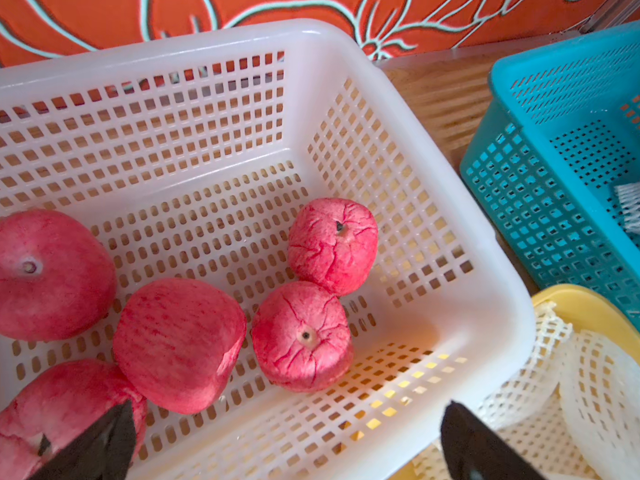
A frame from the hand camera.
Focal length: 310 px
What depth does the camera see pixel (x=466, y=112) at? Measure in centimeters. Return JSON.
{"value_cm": 41.9}

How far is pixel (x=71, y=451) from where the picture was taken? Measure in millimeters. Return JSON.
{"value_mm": 66}

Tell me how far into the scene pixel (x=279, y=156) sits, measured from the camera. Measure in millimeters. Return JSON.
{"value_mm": 304}

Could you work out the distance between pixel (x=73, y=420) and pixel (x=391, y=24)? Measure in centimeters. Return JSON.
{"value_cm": 47.4}

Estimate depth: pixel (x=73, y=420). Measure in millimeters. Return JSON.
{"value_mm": 139}

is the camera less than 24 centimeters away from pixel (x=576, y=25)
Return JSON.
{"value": false}

